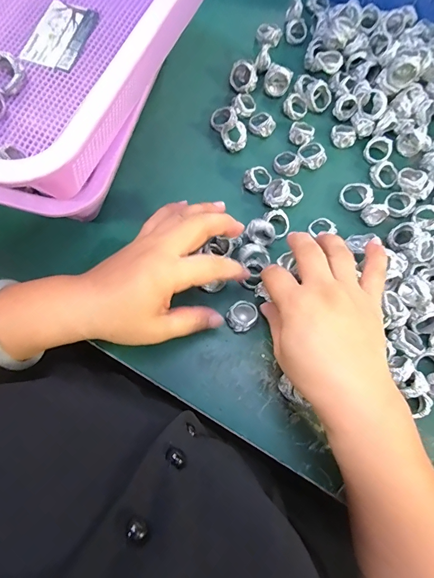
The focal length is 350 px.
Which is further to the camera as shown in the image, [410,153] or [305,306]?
[410,153]

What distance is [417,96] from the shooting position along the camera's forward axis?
0.367 meters

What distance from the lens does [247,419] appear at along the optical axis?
0.968ft

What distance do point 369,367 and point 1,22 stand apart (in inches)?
16.14

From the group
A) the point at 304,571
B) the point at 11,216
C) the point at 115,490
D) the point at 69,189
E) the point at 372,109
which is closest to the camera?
the point at 115,490

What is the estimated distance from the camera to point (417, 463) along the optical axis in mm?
211

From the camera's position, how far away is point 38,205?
0.829ft

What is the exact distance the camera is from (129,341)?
0.259 m

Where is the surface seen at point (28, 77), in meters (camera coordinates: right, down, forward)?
(-0.145, -0.164, 0.269)

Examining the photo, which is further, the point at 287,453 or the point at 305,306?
the point at 287,453

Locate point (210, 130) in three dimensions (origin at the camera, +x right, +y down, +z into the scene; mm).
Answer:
(-7, -171, 376)

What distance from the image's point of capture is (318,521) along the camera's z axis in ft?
1.141

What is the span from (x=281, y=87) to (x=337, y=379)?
1.085 feet

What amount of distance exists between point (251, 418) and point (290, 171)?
24.1 cm

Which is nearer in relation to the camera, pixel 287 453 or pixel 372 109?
pixel 287 453

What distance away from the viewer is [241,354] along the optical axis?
12.22 inches

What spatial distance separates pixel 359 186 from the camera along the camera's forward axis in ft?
1.146

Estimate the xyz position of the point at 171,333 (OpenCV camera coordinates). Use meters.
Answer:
(-0.034, 0.033, 0.262)

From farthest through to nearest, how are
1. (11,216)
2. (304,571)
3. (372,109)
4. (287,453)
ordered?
(372,109)
(11,216)
(287,453)
(304,571)

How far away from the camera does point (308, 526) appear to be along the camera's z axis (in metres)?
0.349

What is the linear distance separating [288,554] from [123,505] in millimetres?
96

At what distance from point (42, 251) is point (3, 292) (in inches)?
3.49

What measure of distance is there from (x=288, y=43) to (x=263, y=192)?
21.2cm
